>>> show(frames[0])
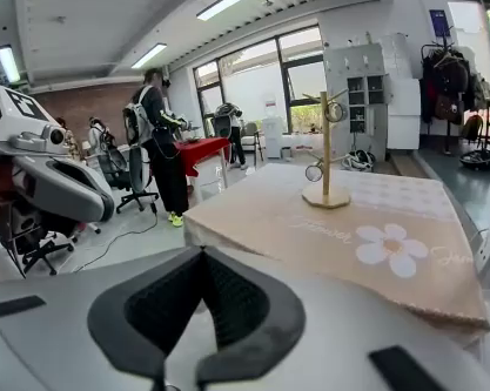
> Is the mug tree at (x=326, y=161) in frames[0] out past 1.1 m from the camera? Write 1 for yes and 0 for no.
0
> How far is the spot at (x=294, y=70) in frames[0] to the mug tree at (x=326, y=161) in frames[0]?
Around 3.73 m.
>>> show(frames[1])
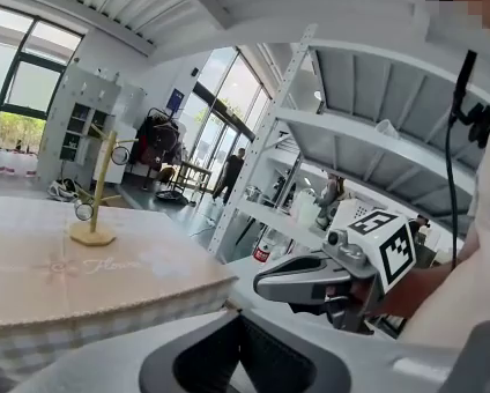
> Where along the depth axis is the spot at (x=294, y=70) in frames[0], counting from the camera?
3.21 m, roughly.
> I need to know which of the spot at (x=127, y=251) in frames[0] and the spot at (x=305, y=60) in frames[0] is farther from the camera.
It would be the spot at (x=305, y=60) in frames[0].
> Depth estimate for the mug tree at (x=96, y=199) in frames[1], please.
I'd say 0.44 m.
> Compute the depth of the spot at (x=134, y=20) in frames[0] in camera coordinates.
Around 1.63 m.
